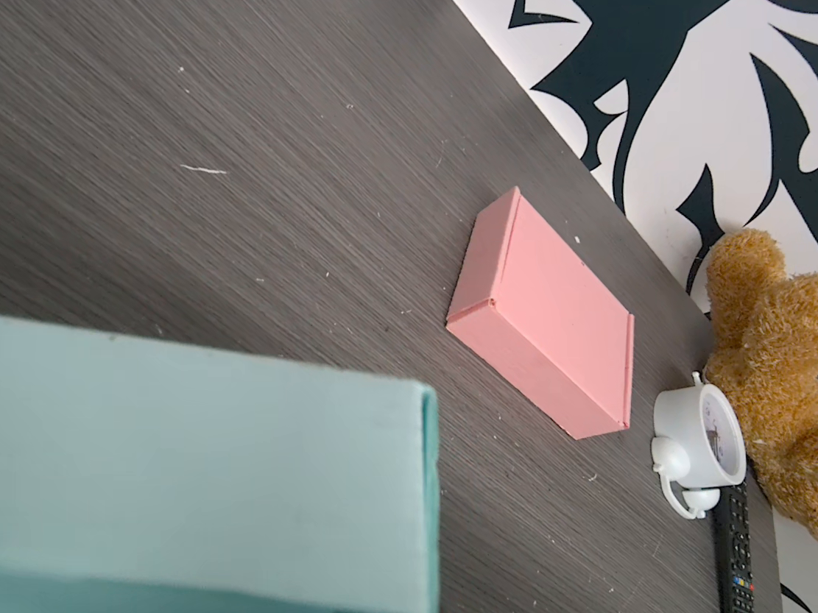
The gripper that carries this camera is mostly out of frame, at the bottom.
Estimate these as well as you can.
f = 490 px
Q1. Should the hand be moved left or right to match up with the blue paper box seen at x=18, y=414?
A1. left

